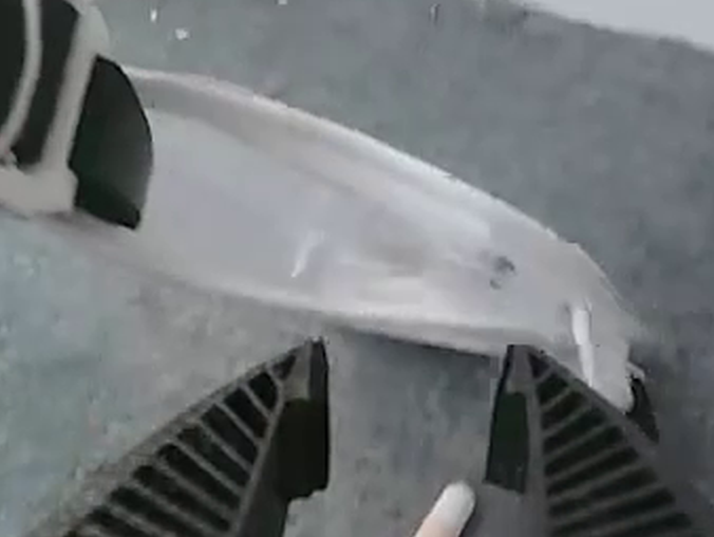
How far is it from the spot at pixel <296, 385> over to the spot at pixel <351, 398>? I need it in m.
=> 0.254 m
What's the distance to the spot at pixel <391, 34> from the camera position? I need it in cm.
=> 54.5 cm
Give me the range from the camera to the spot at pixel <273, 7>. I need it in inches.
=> 23.4 in
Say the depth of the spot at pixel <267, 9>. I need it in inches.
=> 23.4 in
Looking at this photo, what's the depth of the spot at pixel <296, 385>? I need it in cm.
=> 12.1 cm
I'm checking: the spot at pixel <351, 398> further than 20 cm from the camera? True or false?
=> True
